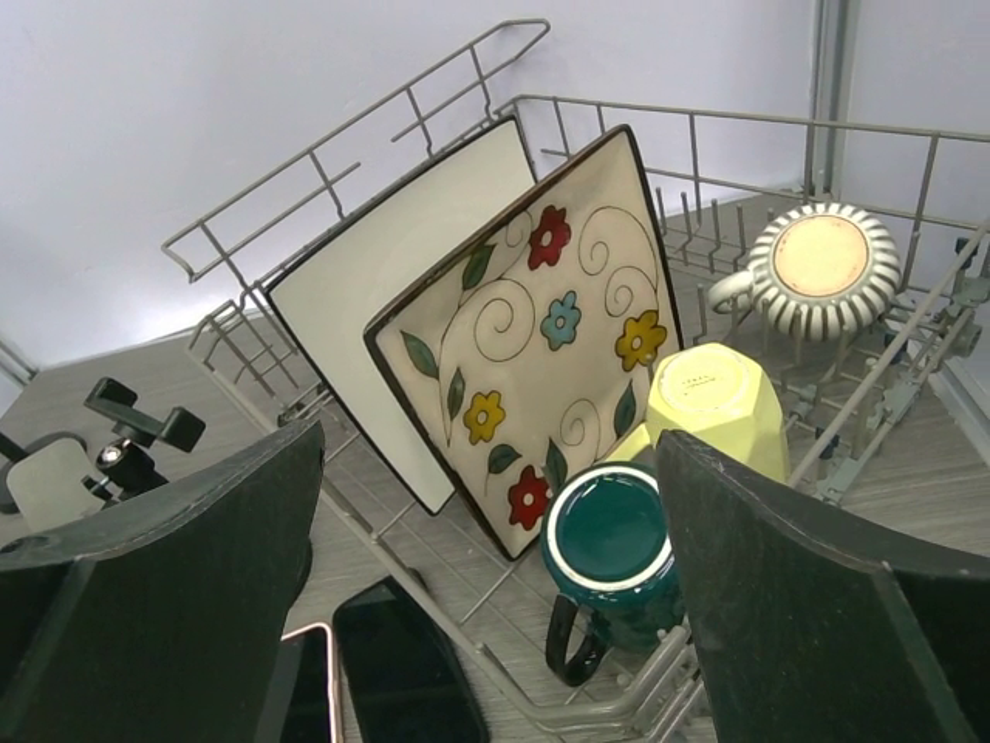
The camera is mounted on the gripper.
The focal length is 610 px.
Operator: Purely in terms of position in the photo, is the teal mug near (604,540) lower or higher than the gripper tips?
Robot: Lower.
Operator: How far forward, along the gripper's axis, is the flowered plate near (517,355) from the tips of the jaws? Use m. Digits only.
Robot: 0.161
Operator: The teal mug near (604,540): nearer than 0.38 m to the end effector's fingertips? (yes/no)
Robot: Yes.
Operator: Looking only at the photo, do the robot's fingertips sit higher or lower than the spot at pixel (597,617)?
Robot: Higher.
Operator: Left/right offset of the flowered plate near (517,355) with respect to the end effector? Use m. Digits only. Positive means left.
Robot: -0.014
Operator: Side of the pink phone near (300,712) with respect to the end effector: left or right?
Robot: left
